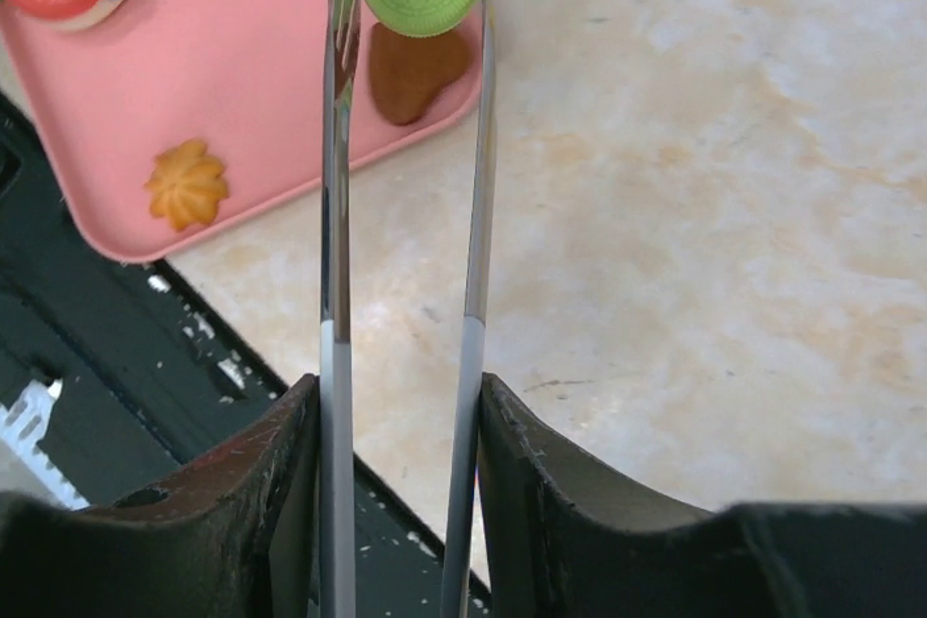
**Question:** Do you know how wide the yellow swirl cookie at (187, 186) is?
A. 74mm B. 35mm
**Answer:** B

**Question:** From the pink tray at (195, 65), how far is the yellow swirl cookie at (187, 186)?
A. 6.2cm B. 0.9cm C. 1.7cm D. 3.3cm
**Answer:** A

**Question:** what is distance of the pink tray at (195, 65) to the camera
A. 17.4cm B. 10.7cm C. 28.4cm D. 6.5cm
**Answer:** C

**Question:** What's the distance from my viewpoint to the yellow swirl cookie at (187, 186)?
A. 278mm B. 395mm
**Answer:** A

